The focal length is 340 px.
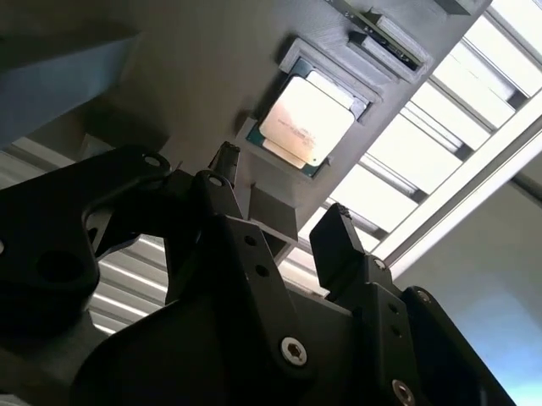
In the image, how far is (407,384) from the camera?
0.069m

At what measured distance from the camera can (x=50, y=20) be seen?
0.555ft

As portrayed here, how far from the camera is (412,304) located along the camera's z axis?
0.108 metres

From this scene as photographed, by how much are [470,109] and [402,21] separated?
0.073m

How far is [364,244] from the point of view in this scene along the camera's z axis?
256 millimetres

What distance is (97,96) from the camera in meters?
0.190

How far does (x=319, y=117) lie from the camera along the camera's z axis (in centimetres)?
18.1

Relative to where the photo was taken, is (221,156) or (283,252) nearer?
(221,156)

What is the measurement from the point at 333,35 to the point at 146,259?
0.674 ft

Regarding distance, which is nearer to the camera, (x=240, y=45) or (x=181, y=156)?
(x=240, y=45)

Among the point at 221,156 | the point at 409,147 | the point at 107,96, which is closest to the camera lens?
the point at 221,156

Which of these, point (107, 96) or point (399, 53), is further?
point (107, 96)

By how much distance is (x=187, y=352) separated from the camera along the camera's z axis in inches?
2.50

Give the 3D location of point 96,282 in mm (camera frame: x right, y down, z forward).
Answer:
(-33, 15, 63)

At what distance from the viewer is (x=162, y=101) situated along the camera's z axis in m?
0.191

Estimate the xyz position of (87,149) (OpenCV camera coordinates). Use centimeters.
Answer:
(-8.9, -2.6, 16.3)

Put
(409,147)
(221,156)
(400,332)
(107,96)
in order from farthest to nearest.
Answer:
(409,147) → (107,96) → (221,156) → (400,332)

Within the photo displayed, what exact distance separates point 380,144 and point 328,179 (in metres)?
0.040

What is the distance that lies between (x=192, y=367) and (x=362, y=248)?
0.085 m

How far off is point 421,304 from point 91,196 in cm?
10.1

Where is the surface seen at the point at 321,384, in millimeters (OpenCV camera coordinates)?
(10, 37, 67)

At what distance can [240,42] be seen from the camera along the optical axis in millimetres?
175

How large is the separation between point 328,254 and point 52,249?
100mm
